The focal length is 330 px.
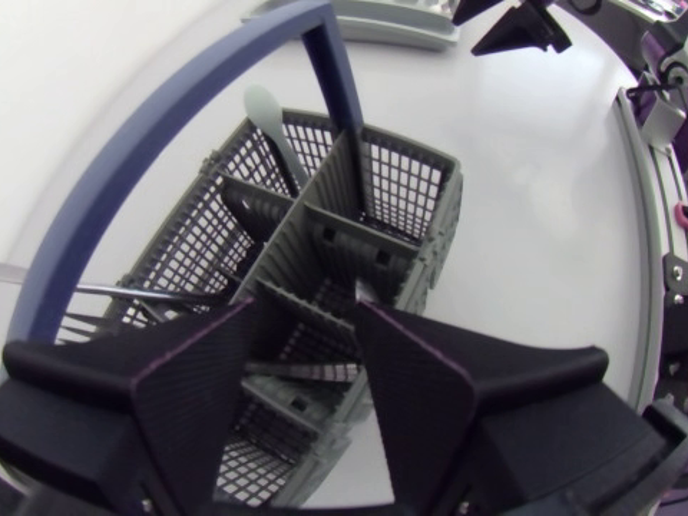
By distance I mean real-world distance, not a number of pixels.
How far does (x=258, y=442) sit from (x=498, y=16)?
2.409ft

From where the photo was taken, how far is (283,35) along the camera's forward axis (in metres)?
0.104

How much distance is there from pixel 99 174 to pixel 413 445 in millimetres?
107

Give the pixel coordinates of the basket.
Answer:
(406, 188)

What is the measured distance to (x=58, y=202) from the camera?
38.0 cm

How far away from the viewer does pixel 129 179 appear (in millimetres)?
72

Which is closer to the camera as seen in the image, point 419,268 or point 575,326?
point 419,268

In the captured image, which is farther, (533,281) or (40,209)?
(40,209)

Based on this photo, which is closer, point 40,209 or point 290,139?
point 290,139

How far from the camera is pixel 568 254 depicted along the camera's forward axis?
26.0cm

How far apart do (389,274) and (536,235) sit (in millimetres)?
175

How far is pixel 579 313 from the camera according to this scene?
237mm

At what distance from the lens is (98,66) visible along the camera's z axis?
0.417 metres

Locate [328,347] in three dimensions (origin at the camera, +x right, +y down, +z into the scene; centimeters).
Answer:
(-1.1, 7.0, 24.7)

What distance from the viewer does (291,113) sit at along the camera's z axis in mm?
212

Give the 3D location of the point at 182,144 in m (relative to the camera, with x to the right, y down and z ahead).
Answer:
(-0.215, -0.152, 0.379)

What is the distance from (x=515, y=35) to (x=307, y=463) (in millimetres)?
368

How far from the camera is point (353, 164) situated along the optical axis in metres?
0.220
